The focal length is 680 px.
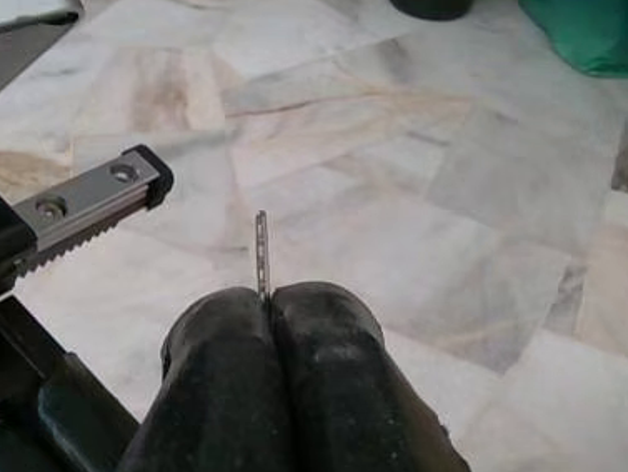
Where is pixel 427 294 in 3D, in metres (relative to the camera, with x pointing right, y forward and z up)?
(0.171, 1.042, -0.090)

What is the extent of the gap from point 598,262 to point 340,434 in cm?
115.4

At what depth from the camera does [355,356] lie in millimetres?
70

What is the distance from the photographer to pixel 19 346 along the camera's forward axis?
0.113m

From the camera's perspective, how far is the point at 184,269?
1.028 m

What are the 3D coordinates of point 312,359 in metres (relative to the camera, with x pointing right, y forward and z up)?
(0.000, 0.069, -0.013)

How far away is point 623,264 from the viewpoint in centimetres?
112.8

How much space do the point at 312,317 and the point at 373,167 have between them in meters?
1.171

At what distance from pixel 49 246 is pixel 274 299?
63mm

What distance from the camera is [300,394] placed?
0.066 metres

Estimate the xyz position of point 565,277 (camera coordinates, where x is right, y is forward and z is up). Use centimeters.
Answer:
(39.4, 109.5, -6.8)

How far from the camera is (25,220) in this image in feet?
0.394

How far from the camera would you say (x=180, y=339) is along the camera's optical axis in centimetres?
7.4

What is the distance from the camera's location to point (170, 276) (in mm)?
1015

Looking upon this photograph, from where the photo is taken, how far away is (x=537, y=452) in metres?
0.899
